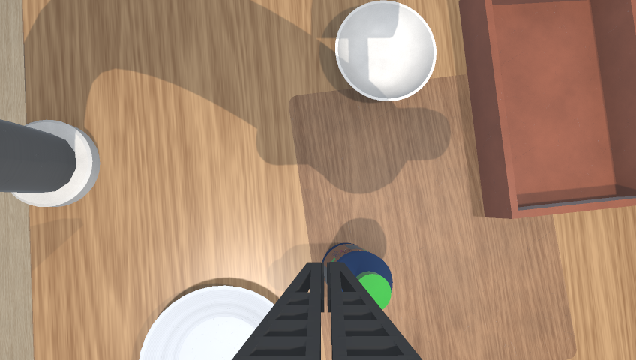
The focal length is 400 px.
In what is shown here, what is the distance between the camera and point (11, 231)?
45.74 inches

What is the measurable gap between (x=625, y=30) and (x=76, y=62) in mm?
608

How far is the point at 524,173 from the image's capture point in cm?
46.8

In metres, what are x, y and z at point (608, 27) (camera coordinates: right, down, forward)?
(0.341, -0.178, 0.469)

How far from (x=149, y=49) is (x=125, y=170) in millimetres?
137

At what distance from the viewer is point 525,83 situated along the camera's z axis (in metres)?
0.476

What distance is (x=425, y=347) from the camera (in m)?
0.448

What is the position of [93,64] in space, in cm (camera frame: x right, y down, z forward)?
(-24.5, -12.6, 43.6)

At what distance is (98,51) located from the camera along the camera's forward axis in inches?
17.23

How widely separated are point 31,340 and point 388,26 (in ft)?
4.277

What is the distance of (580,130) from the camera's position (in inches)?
18.83

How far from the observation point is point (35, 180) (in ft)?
1.155

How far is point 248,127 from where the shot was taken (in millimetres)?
447

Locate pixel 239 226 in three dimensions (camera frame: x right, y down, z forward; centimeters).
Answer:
(-8.6, 5.1, 43.9)

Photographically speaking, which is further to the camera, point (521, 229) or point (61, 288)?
point (521, 229)

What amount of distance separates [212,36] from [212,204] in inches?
7.44

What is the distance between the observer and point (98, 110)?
434 millimetres

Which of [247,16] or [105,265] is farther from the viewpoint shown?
[247,16]

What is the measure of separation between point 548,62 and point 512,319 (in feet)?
1.008

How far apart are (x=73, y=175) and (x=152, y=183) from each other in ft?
0.247
